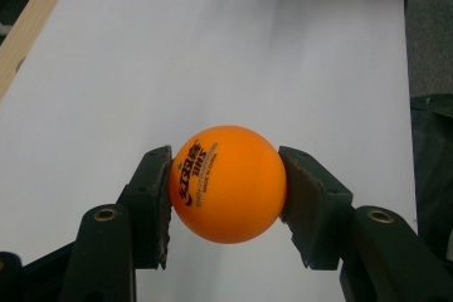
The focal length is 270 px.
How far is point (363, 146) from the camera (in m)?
0.265
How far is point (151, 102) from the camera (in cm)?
33.5
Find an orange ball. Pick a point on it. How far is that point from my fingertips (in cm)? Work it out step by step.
Where the fingertips would meet: pixel (224, 169), depth ≈ 11.4 cm
Orange ball: pixel (228, 179), depth ≈ 7.1 cm
Forward = object depth − fingertip depth = 7.1 − 11.4 = -4.3 cm
Right of the fingertips ≈ -0.3 cm
Down from the fingertips ≈ 0.0 cm
Total distance = √(forward² + right² + down²) = √((-4.3)² + (-0.3)² + 0.0²) = 4.3 cm
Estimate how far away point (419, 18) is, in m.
1.053
